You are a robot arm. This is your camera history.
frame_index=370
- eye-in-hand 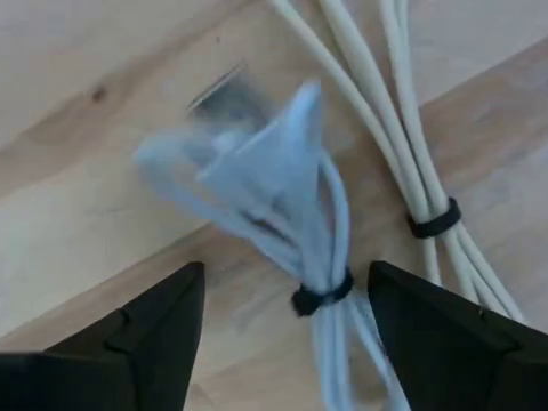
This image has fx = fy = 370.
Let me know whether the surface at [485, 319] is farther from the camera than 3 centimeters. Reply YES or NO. YES
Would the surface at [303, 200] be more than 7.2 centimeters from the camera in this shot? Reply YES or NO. YES
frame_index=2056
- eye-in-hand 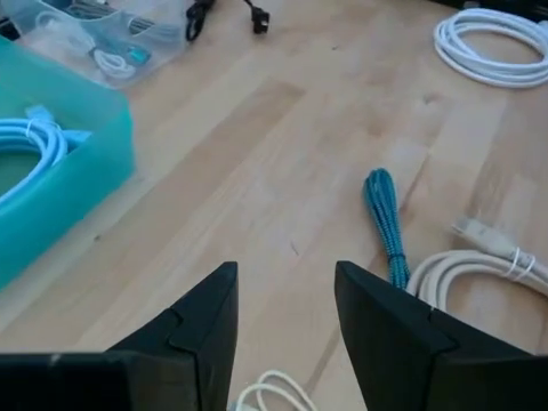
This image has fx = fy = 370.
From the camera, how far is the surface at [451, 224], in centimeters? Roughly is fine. Around 31 centimeters.
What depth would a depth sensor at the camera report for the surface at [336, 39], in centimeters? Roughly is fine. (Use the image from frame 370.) About 10 centimeters from the camera.
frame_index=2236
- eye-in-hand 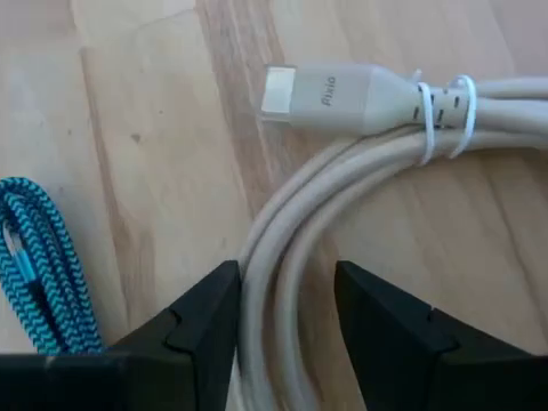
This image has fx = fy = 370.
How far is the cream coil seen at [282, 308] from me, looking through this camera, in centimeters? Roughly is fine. The depth is 10 centimeters.
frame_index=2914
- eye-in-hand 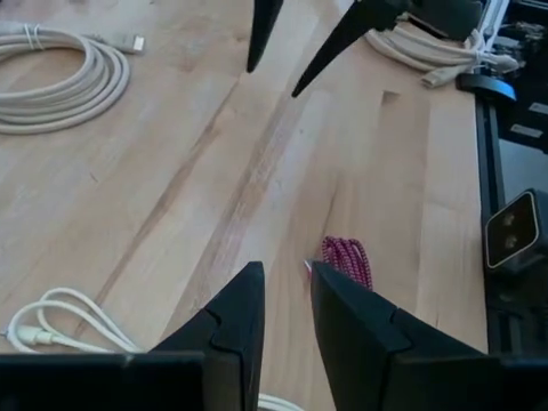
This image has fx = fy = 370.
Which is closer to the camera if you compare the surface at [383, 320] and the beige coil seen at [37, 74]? It's the surface at [383, 320].
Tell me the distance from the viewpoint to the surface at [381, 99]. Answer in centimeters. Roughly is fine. Around 38 centimeters.
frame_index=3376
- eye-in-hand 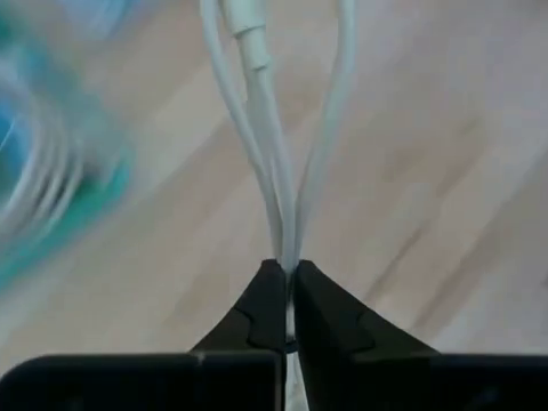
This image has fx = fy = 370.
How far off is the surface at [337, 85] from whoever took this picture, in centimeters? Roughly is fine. Roughly 33 centimeters.
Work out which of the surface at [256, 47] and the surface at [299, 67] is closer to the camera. The surface at [256, 47], I think.
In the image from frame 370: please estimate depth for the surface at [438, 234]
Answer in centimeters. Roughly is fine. About 11 centimeters from the camera.
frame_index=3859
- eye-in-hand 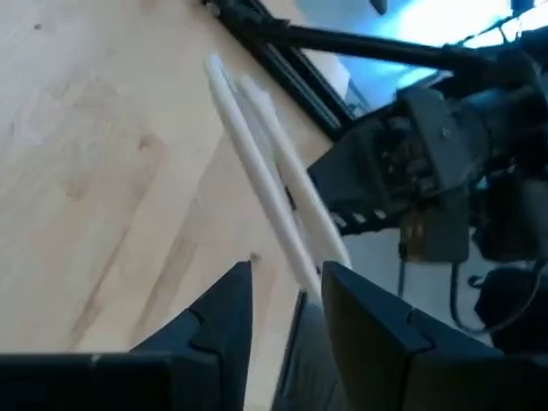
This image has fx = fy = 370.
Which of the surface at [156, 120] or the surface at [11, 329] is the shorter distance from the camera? the surface at [11, 329]
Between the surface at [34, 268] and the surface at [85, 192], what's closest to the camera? It looks like the surface at [34, 268] is nearer.
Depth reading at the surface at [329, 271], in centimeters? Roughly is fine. Close to 10 centimeters.
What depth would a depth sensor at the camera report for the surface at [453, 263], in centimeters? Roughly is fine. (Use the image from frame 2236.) Estimated at 10 centimeters.
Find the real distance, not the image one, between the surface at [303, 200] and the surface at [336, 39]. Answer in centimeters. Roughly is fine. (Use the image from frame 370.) I'd say 4 centimeters.
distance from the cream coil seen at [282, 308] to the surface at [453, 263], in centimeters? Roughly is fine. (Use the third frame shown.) Close to 5 centimeters.
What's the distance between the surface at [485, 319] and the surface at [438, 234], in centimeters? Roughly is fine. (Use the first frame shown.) I get 4 centimeters.
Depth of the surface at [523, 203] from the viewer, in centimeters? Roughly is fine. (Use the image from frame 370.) 11 centimeters.
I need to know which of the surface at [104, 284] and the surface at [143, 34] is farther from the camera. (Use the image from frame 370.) That would be the surface at [104, 284].
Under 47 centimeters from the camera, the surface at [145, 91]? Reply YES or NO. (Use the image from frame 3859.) YES
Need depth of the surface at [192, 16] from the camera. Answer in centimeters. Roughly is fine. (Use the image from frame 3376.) It's roughly 32 centimeters from the lens.
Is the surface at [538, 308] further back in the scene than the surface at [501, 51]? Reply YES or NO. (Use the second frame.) NO
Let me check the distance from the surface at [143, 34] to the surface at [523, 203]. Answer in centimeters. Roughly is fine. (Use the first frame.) That's roughly 12 centimeters.
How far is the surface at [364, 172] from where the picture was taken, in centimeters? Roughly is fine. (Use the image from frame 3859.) Somewhere near 23 centimeters.
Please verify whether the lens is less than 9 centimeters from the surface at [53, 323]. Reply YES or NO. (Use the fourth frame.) NO
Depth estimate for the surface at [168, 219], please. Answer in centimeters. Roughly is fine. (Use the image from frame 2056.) 30 centimeters or so.
